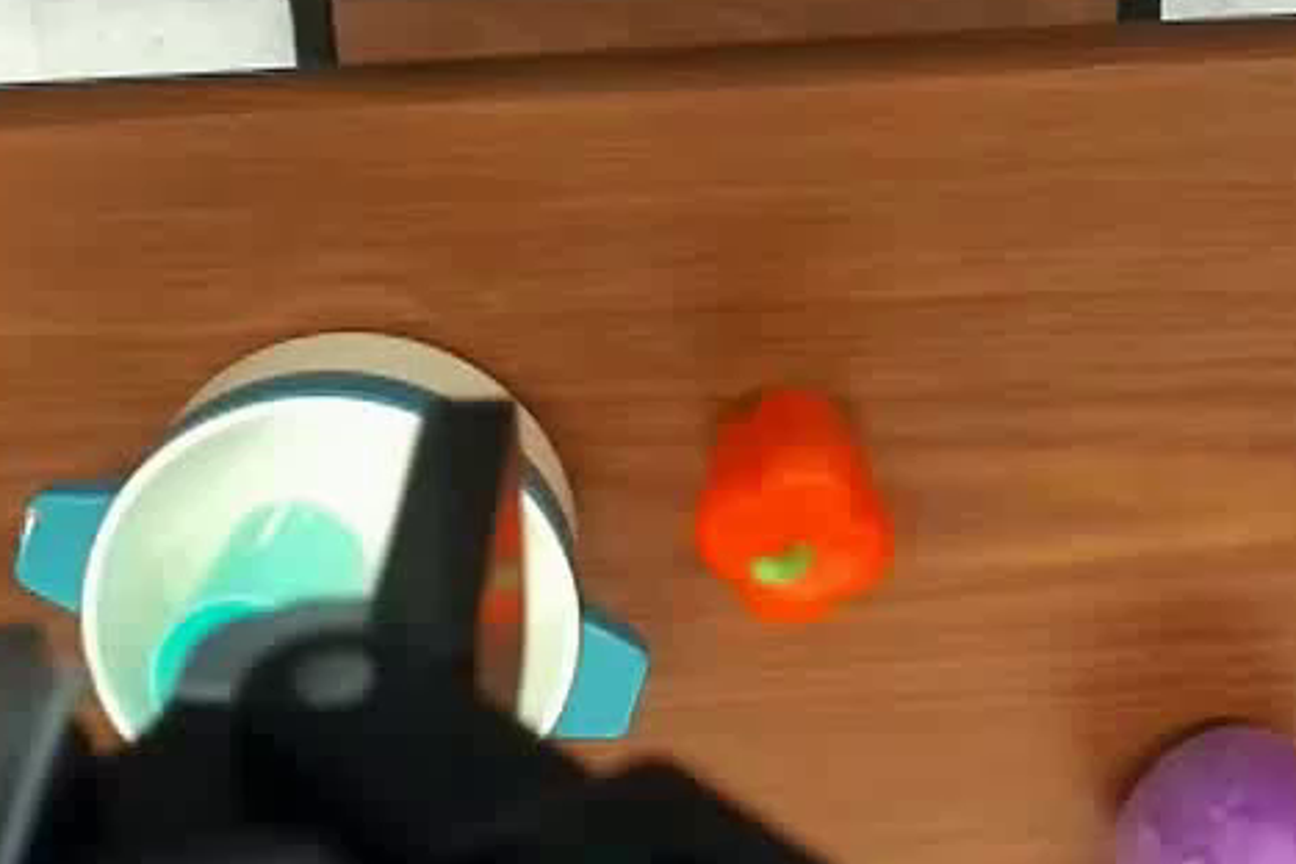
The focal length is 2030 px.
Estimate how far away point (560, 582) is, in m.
0.512
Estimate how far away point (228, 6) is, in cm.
134.4
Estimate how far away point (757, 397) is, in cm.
56.2
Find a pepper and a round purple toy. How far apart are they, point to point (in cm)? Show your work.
Pepper: pixel (785, 519), depth ≈ 50.8 cm
Round purple toy: pixel (1239, 823), depth ≈ 55.3 cm
Offset across the image ≈ 15.3 cm
Depth offset = 55.3 - 50.8 = 4.5 cm
Distance = √(offset across the image² + depth offset²) = √(15.3² + 4.5²) = 15.9 cm
